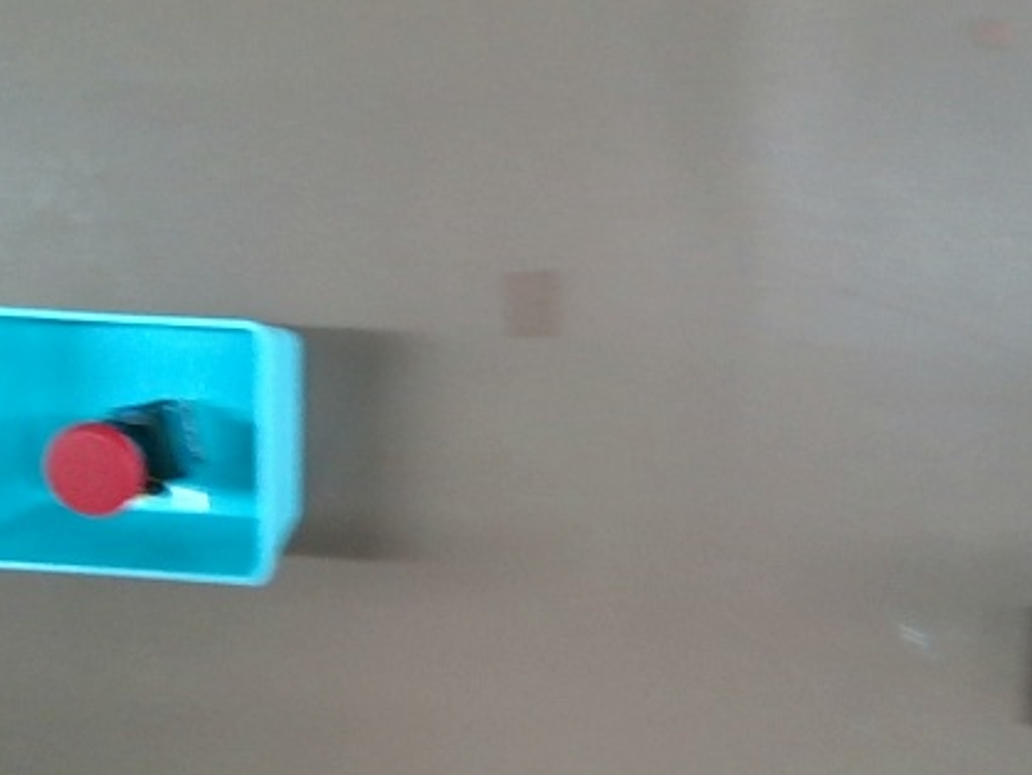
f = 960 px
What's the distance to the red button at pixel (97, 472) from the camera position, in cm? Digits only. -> 38.2
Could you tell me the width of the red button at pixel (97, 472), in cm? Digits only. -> 3.8
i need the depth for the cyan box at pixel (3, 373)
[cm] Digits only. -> 43.2
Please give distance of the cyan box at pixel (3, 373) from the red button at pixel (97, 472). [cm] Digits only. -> 9.4
